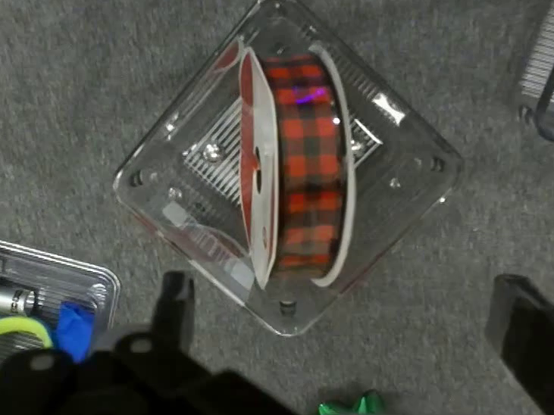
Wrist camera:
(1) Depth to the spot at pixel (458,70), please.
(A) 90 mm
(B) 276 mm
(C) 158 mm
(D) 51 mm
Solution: B
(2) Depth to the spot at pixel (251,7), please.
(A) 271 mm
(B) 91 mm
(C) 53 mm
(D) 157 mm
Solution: A
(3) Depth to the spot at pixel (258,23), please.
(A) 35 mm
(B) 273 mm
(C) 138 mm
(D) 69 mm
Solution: B
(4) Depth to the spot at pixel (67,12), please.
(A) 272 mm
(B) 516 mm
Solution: A
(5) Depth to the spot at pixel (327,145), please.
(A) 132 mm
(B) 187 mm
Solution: B
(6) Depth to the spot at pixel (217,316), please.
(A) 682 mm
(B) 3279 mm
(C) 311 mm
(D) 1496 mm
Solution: C
